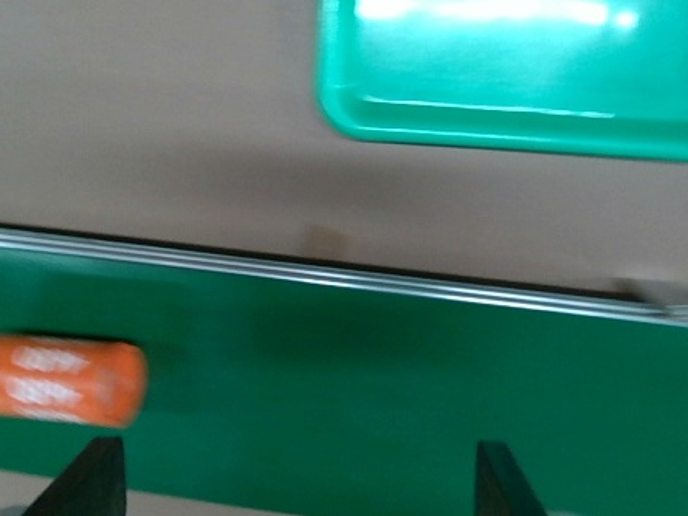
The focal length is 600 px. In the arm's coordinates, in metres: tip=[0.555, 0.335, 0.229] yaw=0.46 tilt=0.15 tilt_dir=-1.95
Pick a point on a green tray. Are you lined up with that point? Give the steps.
Green tray: at (605, 10)
Going straight down, the gripper lands at: (355, 283)
Offset right in the picture ≈ 0.138 m
Offset up in the picture ≈ 0.146 m
Picture right, in the arm's axes = (cos(yaw), sin(yaw)) = (cos(0.46), sin(0.46)) = (0.896, 0.444)
Picture up, in the arm's axes = (-sin(yaw), cos(yaw)) = (-0.444, 0.896)
Move = offset right · picture right + offset up · picture up = 0.138 · (0.896, 0.444) + 0.146 · (-0.444, 0.896) = (0.059, 0.192) m
New position = tip + move = (0.555, 0.335) + (0.059, 0.192) = (0.614, 0.527) m
Distance to move = √(0.059² + 0.192²) = 0.201 m
Lined up (within 0.02 m)? 0.201 ≥ 0.02, so no
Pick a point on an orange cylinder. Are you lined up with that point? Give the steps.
Orange cylinder: at (50, 378)
Going straight down, the gripper lands at: (355, 283)
Offset right in the picture ≈ -0.167 m
Offset up in the picture ≈ -0.050 m
Picture right, in the arm's axes = (cos(yaw), sin(yaw)) = (cos(0.46), sin(0.46)) = (0.896, 0.444)
Picture up, in the arm's axes = (-sin(yaw), cos(yaw)) = (-0.444, 0.896)
Move = offset right · picture right + offset up · picture up = -0.167 · (0.896, 0.444) + (-0.050) · (-0.444, 0.896) = (-0.127, -0.119) m
New position = tip + move = (0.555, 0.335) + (-0.127, -0.119) = (0.428, 0.216) m
Distance to move = √((-0.127)² + (-0.119)²) = 0.174 m
Lined up (within 0.02 m)? 0.174 ≥ 0.02, so no
